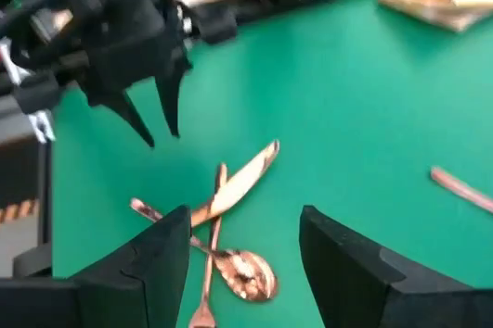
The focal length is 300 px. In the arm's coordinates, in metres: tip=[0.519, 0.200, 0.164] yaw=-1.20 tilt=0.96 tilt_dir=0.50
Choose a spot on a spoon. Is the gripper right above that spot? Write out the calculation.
Spoon: pixel (248, 275)
Where the gripper would land: (266, 295)
Offset right in the image ≈ -0.013 m
Offset up in the image ≈ 0.014 m
Image right, in the arm's axes = (cos(yaw), sin(yaw)) = (cos(-1.20), sin(-1.20)) = (0.362, -0.932)
Image up, in the arm's axes = (-sin(yaw), cos(yaw)) = (0.932, 0.362)
Move = offset right × image right + offset up × image up = -0.013 × (0.362, -0.932) + 0.014 × (0.932, 0.362) = (0.008, 0.017) m
Goal = tip + move = (0.519, 0.200) + (0.008, 0.017) = (0.527, 0.217) m
Length of the move = √(0.008² + 0.017²) = 0.019 m
Lined up (within 0.02 m)? 0.019 < 0.02, so yes
